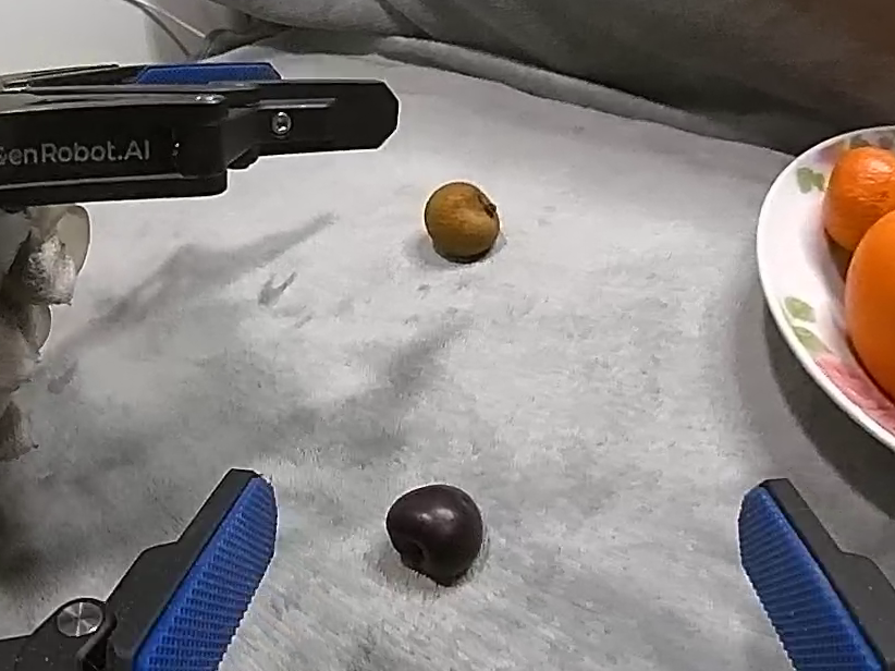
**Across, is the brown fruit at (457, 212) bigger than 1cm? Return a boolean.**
True

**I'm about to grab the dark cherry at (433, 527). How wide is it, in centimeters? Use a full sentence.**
Width-wise, the dark cherry at (433, 527) comes in at 2.5cm.

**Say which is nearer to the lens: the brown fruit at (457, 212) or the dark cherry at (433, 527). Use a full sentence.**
For the brown fruit at (457, 212) versus the dark cherry at (433, 527), closer to the camera is the dark cherry.

